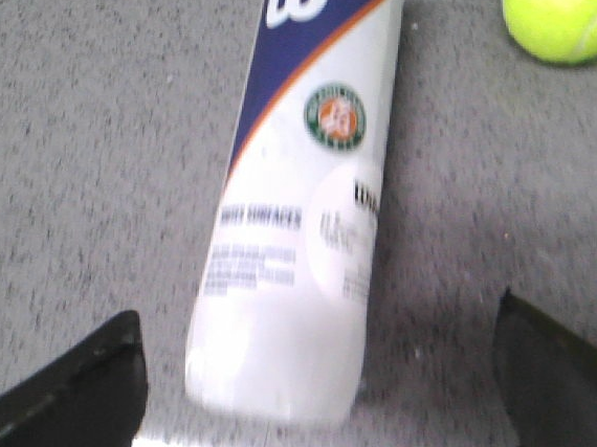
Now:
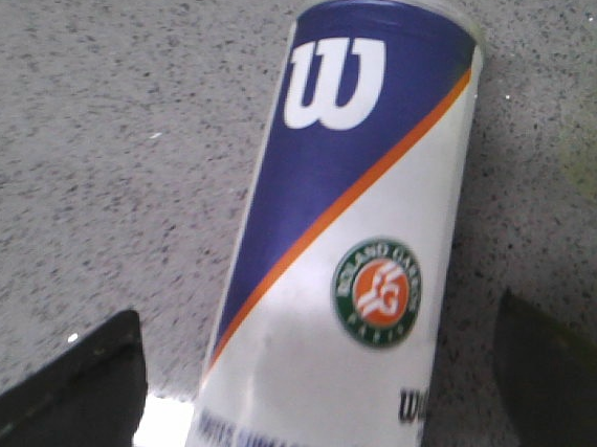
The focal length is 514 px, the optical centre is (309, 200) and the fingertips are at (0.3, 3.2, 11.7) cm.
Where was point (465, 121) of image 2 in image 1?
[392, 22]
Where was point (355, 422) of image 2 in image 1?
[324, 197]
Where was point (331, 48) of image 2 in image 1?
out of view
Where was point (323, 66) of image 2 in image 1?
out of view
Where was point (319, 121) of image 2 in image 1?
[290, 19]
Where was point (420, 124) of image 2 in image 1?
[358, 14]
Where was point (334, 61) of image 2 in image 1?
out of view
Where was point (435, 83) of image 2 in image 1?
out of view
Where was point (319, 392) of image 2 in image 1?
[300, 177]
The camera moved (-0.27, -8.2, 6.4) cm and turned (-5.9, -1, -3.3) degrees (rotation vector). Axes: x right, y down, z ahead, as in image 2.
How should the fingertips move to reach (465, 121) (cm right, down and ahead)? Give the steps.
Match in image 1: (392, 22)
Lens distortion: small
Without the rotation = (392, 22) rotated by (5.9, 1, 3.3) degrees = (417, -35)
Parallax in y = -35 − 121 = -156 px
Pixels from centre = -35 − 200 = -235 px
Depth = (focal length × move down − pixels from centre × move ahead) ÷ parallax = (514 × (-8.2) − (-235) × 6.4) ÷ (-156) = (-4214.8 − (-1504)) ÷ (-156) = -2710.8 ÷ (-156) = 17.4 cm
Right of the camera = (x − centre x) × depth ÷ focal length = (465 − 309) × 17.4 ÷ 514 = 5.3 cm
Down from the camera = (y − centre y) × depth ÷ focal length = (121 − 200) × 17.4 ÷ 514 = -2.7 cm
From the fingertips = (right, down, depth) − fingertips = (5.3, -2.7, 17.4) − (0.3, 3.2, 11.7) = (5.0, -5.9, 5.7) cm
Would the fingertips close on that exact spot? no
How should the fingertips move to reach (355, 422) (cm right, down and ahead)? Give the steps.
Match in image 1: (324, 197)
Lens distortion: small
Without the rotation = (324, 197) rotated by (5.9, 1, 3.3) degrees = (335, 145)
Parallax in y = 145 − 422 = -277 px
Pixels from centre = 145 − 200 = -55 px
Depth = (focal length × move down − pixels from centre × move ahead) ÷ parallax = (514 × (-8.2) − (-55) × 6.4) ÷ (-277) = (-4214.8 − (-352)) ÷ (-277) = -3862.8 ÷ (-277) = 13.9 cm
Right of the camera = (x − centre x) × depth ÷ focal length = (355 − 309) × 13.9 ÷ 514 = 1.2 cm
Down from the camera = (y − centre y) × depth ÷ focal length = (422 − 200) × 13.9 ÷ 514 = 6.0 cm
From the fingertips = (right, down, depth) − fingertips = (1.2, 6.0, 13.9) − (0.3, 3.2, 11.7) = (0.9, 2.8, 2.2) cm
Would the fingertips close on that exact spot? no
